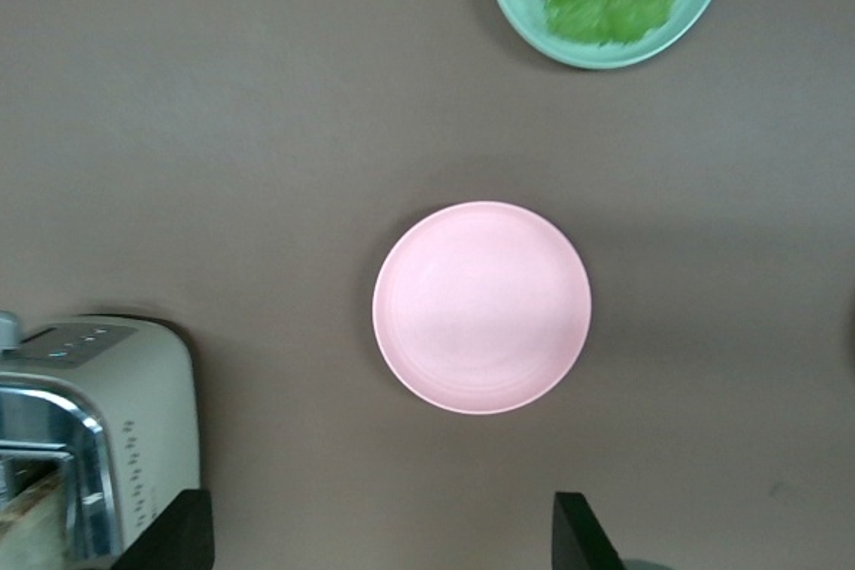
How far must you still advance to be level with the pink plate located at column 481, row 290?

38.9 centimeters

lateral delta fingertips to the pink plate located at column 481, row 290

Right 6.9 centimeters

